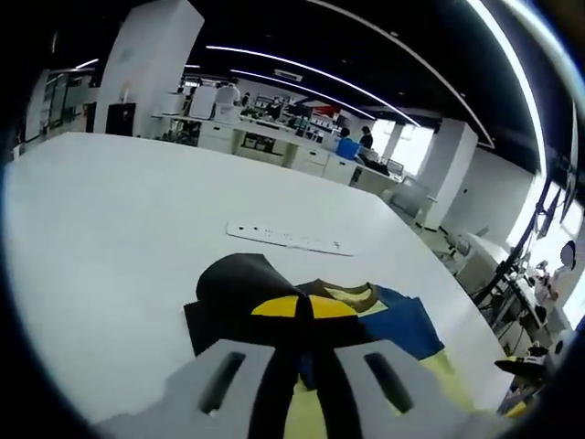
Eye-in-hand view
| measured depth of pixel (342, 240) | 0.49 m |
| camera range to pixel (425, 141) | 4.20 m |
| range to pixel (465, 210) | 3.30 m |
